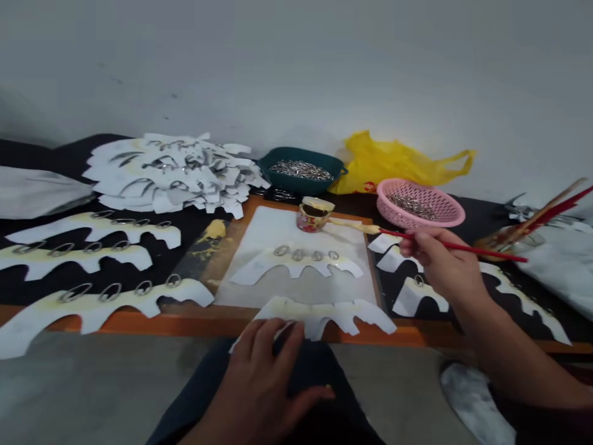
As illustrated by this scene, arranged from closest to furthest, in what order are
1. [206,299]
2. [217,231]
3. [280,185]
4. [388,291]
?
1. [206,299]
2. [388,291]
3. [217,231]
4. [280,185]

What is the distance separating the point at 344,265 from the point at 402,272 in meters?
0.126

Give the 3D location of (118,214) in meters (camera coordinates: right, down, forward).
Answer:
(-0.344, -0.021, 0.413)

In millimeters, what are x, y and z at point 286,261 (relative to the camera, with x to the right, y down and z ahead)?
(-18, 96, 362)

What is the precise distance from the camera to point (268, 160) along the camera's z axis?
0.527 metres

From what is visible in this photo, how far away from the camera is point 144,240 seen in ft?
1.208

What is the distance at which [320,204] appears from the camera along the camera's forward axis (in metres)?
0.359

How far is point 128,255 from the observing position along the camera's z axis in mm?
337

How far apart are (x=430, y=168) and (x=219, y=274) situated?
58.3 cm

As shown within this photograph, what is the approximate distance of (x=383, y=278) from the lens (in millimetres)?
361

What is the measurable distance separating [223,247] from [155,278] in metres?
0.108

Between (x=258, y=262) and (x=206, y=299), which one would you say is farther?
(x=258, y=262)

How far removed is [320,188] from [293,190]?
7.2cm

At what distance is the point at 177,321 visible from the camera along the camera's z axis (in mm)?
273

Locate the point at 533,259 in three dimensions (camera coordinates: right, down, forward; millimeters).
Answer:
(550, 115, 390)

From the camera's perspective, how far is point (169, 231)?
1.245ft

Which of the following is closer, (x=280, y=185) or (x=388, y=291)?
(x=388, y=291)

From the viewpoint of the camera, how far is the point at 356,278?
1.157 ft

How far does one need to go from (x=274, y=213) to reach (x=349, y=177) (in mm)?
254

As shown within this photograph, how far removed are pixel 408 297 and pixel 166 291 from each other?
398 mm

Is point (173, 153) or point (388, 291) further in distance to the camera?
point (173, 153)

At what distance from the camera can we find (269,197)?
0.507 metres

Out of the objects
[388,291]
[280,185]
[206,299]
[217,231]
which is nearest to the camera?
[206,299]
